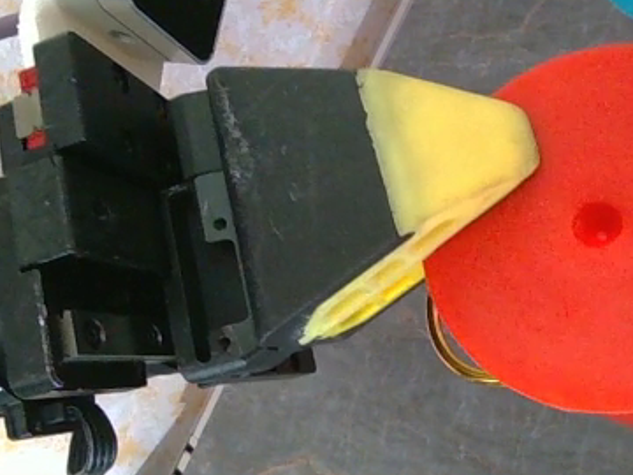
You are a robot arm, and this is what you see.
Operator: How far does the point at (431, 219) lie from the point of view of this shot?
(a) 3.5 centimeters (b) 13.3 centimeters (c) 25.9 centimeters (d) 6.8 centimeters
Robot: (b)
Operator: How far are the point at (322, 465) and the point at (197, 196) from each other?
(a) 47.8 centimeters (b) 102.1 centimeters (c) 217.9 centimeters
Robot: (a)
Operator: What depth would a depth sensor at the camera report for the point at (283, 160)?
(a) 23.8 centimeters (b) 14.1 centimeters
Robot: (b)
Operator: How far would I have to move to get from the point at (509, 150) to the point at (301, 442) in a straight line?
(a) 106.0 centimeters (b) 51.2 centimeters
Robot: (b)
Operator: Is the point at (322, 465) farther from the camera than the point at (482, 185)?
(a) No (b) Yes
Robot: (b)
Operator: What's the camera's distance to the point at (301, 442)?
(a) 60.8 centimeters (b) 43.4 centimeters
Robot: (a)
Operator: Guess how far the point at (197, 196) is from the lens.
(a) 15.2 centimeters (b) 7.3 centimeters (c) 3.6 centimeters
Robot: (a)
Operator: how far away is the point at (509, 150) from the camera in this shot
(a) 6.5 centimeters (b) 30.6 centimeters (c) 14.1 centimeters
Robot: (c)
